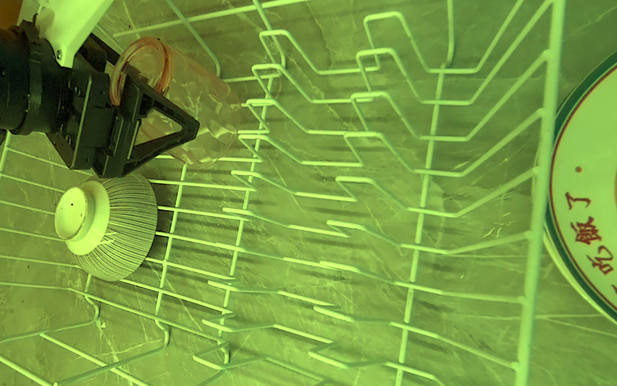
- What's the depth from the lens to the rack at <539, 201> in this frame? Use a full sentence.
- The image puts the rack at <539, 201> at a depth of 0.172 metres.
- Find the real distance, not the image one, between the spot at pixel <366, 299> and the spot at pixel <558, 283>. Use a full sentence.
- Taking depth into account, the spot at pixel <366, 299> and the spot at pixel <558, 283> are 0.122 metres apart.
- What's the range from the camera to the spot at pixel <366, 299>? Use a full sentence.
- Relative to the camera, the spot at pixel <366, 299> sits at a depth of 0.299 metres.
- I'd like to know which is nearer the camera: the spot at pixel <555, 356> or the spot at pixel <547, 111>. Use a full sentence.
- Between the spot at pixel <547, 111> and the spot at pixel <555, 356>, the nearer to the camera turns out to be the spot at pixel <547, 111>.
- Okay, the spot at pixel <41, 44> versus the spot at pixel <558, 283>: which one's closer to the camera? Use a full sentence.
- When the spot at pixel <41, 44> and the spot at pixel <558, 283> are compared by distance to the camera, the closer is the spot at pixel <41, 44>.
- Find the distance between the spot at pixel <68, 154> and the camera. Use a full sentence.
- The z-distance from the camera to the spot at pixel <68, 154> is 0.236 metres.
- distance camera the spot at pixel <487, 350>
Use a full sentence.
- The spot at pixel <487, 350> lies at roughly 0.263 metres from the camera.
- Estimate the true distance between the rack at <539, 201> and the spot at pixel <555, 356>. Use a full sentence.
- The segment joining the rack at <539, 201> and the spot at pixel <555, 356> has a length of 0.133 metres.
